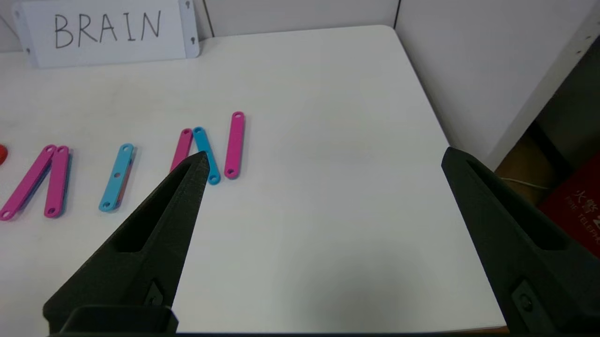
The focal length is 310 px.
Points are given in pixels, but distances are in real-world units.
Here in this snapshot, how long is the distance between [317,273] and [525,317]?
28.0cm

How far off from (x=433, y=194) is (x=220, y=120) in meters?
0.343

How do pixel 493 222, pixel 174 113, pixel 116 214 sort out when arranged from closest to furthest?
pixel 493 222 < pixel 116 214 < pixel 174 113

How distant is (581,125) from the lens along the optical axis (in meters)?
1.122

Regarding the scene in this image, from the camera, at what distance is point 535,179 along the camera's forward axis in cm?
125.7

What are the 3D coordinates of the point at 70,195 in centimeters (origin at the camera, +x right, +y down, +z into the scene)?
(-32.7, 3.3, 42.7)

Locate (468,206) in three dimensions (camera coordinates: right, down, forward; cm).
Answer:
(5.7, 1.2, 10.5)

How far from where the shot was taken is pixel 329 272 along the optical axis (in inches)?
13.56

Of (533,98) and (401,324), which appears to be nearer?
(401,324)

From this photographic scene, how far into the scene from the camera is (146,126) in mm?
502

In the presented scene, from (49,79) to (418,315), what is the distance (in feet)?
2.460

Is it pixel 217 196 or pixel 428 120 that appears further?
pixel 428 120

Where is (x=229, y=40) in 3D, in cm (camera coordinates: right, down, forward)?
(-15.3, -27.8, 64.1)

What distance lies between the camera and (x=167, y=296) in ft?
0.288

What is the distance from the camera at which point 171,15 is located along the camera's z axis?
588 millimetres

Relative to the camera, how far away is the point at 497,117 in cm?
40.0

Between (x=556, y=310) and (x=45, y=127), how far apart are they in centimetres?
67.3

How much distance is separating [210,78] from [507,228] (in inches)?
22.38

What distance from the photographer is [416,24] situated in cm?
57.8

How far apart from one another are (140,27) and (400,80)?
508 mm

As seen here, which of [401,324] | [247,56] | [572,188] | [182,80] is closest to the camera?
[401,324]

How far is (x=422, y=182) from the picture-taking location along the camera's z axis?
16.23 inches
